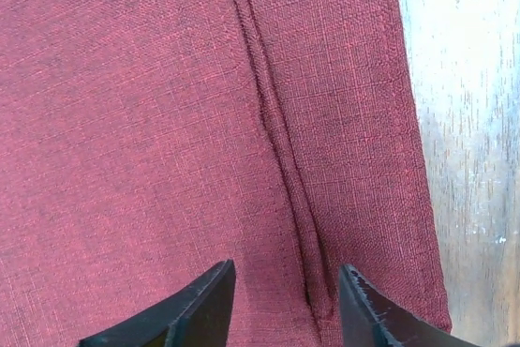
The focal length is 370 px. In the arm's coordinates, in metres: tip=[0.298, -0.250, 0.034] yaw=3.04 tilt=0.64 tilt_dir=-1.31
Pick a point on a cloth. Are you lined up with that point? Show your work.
Cloth: at (190, 126)
Going straight down, the gripper lands at: (295, 258)
Gap right in the image ~ -0.048 m
Gap up in the image ~ 0.056 m
Image right, in the arm's axes = (cos(yaw), sin(yaw)) = (cos(3.04), sin(3.04)) = (-0.995, 0.101)
Image up, in the arm's axes = (-sin(yaw), cos(yaw)) = (-0.101, -0.995)
Move = gap right * image right + gap up * image up = -0.048 * (-0.995, 0.101) + 0.056 * (-0.101, -0.995) = (0.042, -0.061) m
Target = tip + move = (0.298, -0.250) + (0.042, -0.061) = (0.340, -0.311) m
Length of the move = sqrt(0.042**2 + (-0.061)**2) = 0.074 m
Lined up (within 0.02 m)? 0.074 >= 0.02, so no
